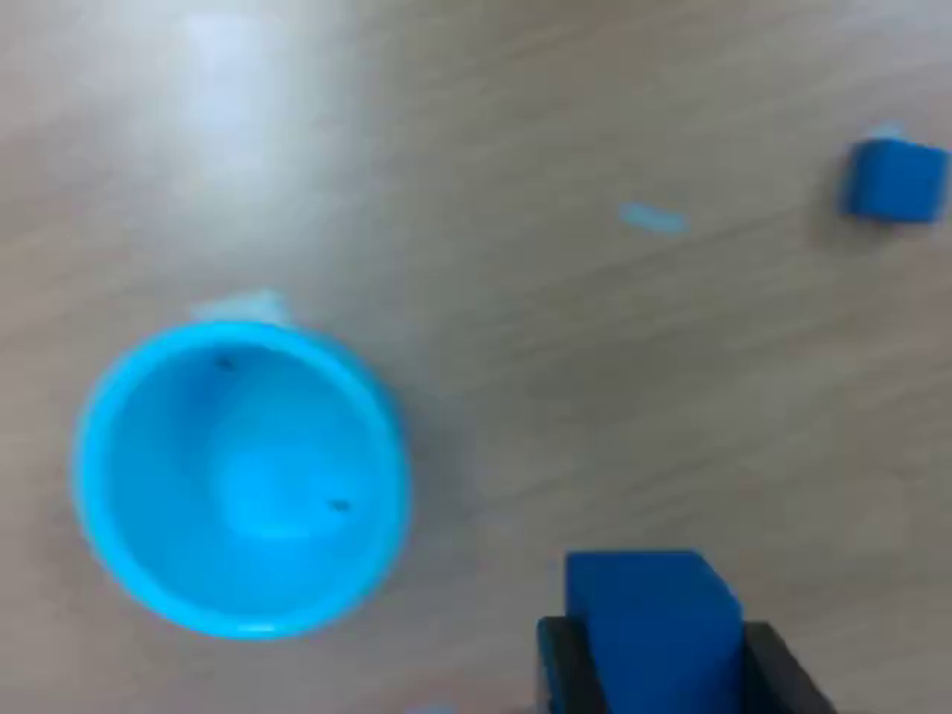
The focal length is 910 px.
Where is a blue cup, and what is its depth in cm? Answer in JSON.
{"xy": [243, 479], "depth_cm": 34.8}
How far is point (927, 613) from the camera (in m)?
0.36
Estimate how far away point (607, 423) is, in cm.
35.3
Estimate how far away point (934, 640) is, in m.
0.37
